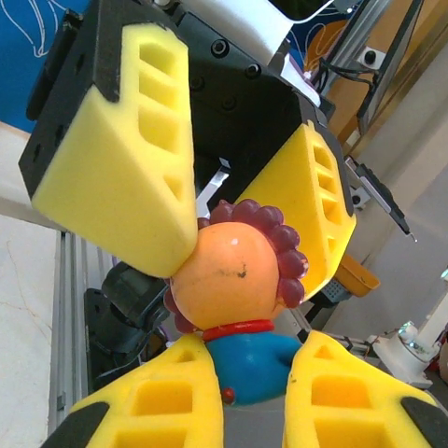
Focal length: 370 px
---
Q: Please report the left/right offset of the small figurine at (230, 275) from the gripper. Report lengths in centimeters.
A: 0.5 cm to the left.
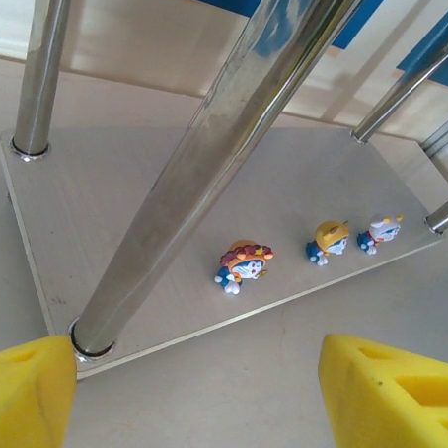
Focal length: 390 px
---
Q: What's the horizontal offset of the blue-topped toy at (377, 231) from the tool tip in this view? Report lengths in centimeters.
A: 18.6 cm to the right.
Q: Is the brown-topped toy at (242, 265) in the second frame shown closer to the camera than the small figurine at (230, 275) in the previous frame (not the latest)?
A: No.
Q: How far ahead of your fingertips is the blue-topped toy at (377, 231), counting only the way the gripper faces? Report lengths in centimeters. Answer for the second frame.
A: 27.4 cm.
